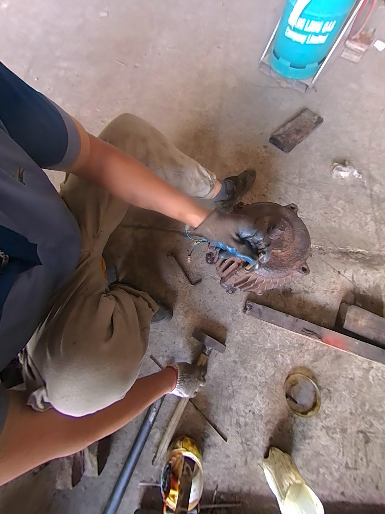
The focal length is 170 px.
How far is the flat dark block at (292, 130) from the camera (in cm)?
88.2
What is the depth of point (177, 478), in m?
0.439
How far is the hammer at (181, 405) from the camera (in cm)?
54.9
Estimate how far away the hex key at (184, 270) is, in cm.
69.2
